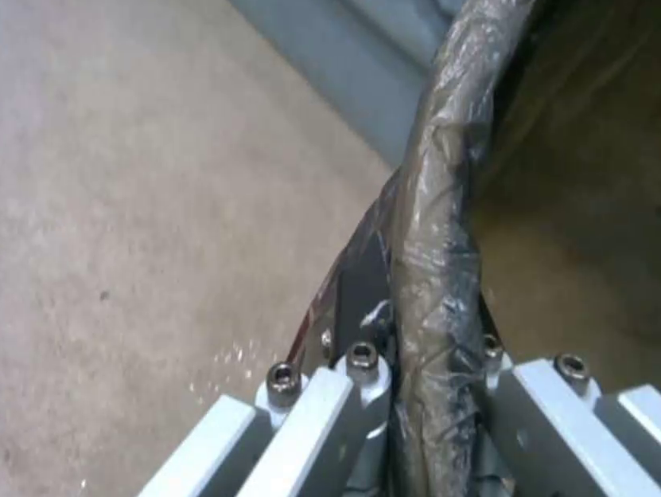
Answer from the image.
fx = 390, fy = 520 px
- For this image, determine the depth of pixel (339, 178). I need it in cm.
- Estimated at 71.5 cm.
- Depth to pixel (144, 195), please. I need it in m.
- 0.558 m.
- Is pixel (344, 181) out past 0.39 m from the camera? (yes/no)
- yes
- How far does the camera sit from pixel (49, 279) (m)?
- It's 0.448 m away.
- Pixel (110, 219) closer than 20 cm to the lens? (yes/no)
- no
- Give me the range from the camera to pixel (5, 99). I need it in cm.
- I'd say 57.6 cm.
